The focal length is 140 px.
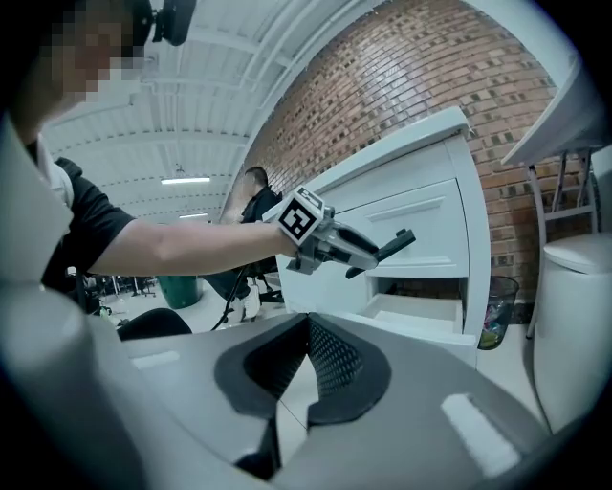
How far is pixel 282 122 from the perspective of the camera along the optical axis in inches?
55.77

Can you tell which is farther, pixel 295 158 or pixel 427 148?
pixel 295 158

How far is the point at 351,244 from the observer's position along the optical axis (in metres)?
0.251

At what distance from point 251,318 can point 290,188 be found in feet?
4.204

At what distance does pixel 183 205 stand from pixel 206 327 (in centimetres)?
473.6

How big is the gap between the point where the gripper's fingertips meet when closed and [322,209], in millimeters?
185

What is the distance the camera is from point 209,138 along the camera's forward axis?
2.090 m

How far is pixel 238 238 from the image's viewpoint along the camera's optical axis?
0.249m

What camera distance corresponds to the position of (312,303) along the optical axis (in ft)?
2.292

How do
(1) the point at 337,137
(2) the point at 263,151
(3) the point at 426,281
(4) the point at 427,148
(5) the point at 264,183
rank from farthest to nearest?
(2) the point at 263,151, (5) the point at 264,183, (1) the point at 337,137, (3) the point at 426,281, (4) the point at 427,148

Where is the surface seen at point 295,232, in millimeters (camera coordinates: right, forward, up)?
(-21, 243, 19)

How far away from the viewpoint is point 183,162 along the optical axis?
2.559 m

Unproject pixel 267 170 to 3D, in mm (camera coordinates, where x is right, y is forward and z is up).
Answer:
(-570, 1880, 1020)

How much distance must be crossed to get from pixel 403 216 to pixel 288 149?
1508 millimetres

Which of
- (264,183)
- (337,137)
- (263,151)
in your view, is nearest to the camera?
(337,137)

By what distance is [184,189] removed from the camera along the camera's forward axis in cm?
333.3

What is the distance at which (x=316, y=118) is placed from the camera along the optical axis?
1.008m

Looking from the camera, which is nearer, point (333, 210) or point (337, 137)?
point (333, 210)

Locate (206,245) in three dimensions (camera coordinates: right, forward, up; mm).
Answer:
(-179, 224, -4)

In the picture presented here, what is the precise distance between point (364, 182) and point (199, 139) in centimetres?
326.3

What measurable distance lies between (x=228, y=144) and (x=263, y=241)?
332.3 cm

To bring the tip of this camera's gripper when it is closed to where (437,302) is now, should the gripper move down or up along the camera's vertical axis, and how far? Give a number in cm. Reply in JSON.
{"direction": "down", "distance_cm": 10.6}

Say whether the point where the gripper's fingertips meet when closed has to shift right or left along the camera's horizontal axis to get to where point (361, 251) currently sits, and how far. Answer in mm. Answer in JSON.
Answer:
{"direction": "right", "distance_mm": 101}

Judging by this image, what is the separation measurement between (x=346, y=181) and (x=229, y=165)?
3.830 meters

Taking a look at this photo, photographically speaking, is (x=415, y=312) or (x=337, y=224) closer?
(x=337, y=224)

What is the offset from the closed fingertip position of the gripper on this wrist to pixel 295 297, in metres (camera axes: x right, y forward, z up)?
(-0.061, 0.707, -0.264)

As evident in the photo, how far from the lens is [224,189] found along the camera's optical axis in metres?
3.913
